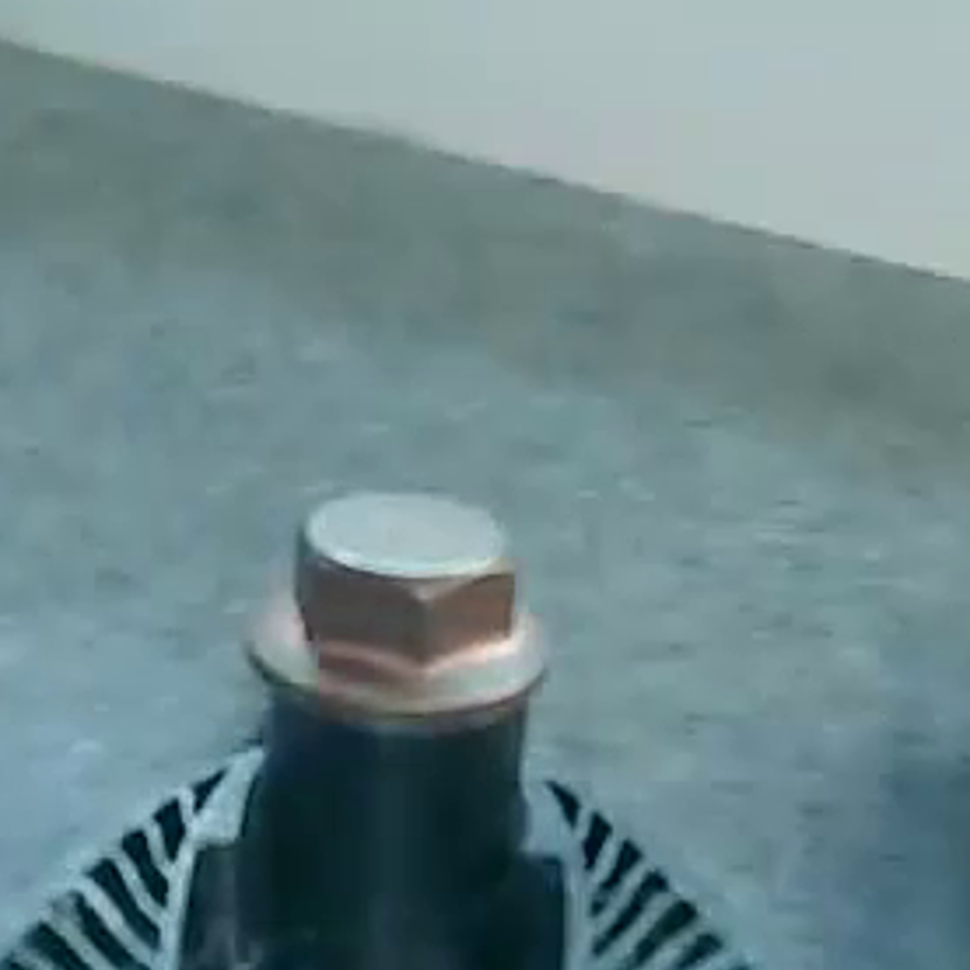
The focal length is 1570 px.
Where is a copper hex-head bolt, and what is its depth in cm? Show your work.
Location: (397, 625)
Endpoints: (267, 609), (523, 609)
Span in pixels = 523 - 267 = 256 px
Actual span: about 1.8 cm
Distance = focal length * actual span / span in pixels = 1570 * 1.8 / 256 = 11.0 cm
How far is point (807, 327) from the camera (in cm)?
43.1
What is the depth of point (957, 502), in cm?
37.6
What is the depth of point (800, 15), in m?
0.432
